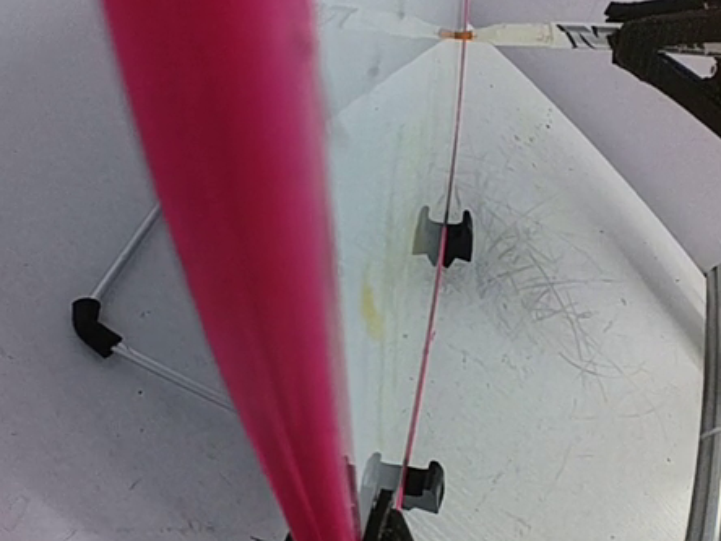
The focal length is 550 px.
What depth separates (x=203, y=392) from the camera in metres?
0.220

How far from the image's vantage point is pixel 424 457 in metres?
0.259

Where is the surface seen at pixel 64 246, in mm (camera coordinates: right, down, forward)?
(-129, -9, 217)

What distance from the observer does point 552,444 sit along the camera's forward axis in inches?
12.19

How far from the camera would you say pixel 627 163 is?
2.043ft

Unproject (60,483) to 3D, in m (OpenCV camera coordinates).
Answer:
(-0.107, 0.078, 0.170)

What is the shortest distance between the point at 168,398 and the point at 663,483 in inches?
13.71

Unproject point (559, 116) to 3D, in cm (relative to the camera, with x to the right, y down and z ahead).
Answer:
(23.2, -17.7, 59.8)

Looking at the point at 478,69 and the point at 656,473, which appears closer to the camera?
the point at 656,473

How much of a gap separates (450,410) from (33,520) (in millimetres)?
205

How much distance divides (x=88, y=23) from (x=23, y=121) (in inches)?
3.84

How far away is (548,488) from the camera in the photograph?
28.9 cm

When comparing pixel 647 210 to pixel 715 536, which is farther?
pixel 647 210

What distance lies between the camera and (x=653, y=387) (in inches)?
15.97

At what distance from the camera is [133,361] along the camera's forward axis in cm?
21.0

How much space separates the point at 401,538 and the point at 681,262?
627 millimetres

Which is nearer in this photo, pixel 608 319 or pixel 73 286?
pixel 73 286

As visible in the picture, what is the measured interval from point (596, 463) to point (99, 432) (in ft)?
0.954

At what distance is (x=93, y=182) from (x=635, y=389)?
397 millimetres

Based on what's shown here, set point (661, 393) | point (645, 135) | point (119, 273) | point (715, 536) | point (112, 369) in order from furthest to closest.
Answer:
point (645, 135) > point (661, 393) > point (715, 536) > point (119, 273) > point (112, 369)

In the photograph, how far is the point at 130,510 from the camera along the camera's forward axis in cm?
17.9

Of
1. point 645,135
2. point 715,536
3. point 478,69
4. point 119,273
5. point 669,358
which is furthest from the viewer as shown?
point 645,135

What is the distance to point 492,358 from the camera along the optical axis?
0.322 metres
